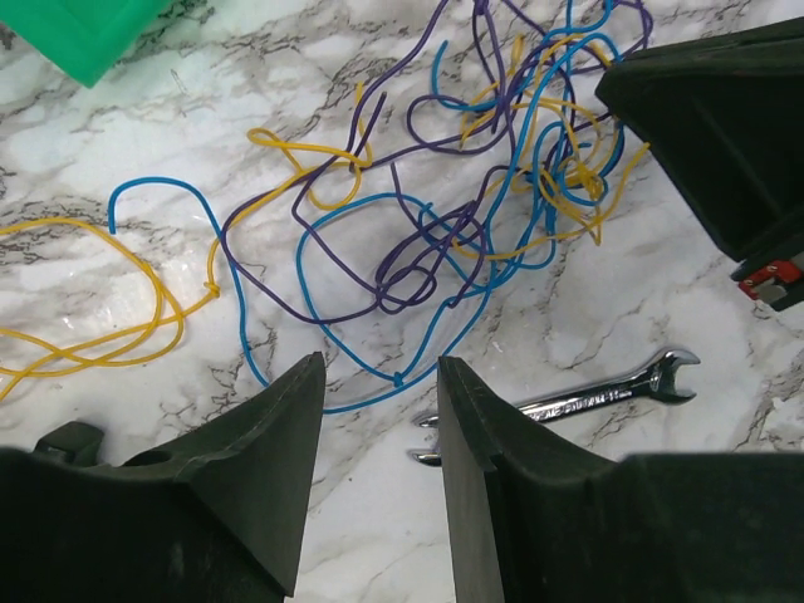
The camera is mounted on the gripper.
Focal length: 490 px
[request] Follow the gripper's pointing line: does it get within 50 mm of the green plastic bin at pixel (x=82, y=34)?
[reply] no
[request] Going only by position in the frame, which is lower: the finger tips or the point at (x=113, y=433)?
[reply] the point at (x=113, y=433)
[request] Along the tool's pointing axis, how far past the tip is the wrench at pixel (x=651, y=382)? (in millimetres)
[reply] 45 mm
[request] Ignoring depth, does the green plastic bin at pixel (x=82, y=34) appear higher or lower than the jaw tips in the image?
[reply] higher
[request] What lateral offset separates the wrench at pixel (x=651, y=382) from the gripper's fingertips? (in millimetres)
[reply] right: 128 mm
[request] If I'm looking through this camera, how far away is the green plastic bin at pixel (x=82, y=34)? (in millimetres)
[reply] 153 mm
